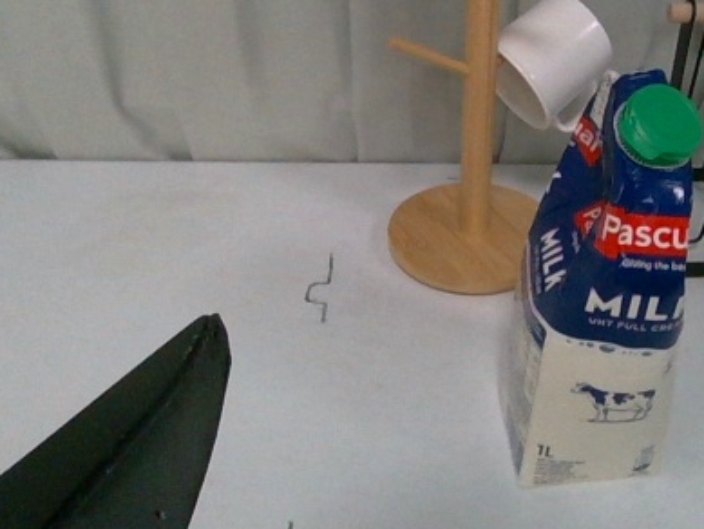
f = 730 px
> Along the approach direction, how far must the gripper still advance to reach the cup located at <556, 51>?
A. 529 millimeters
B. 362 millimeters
B
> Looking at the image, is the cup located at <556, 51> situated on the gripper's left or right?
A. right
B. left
A
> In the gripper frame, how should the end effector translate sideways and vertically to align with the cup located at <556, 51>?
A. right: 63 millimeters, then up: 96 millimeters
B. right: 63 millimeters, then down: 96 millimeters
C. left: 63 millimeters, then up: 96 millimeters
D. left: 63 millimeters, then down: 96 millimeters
B
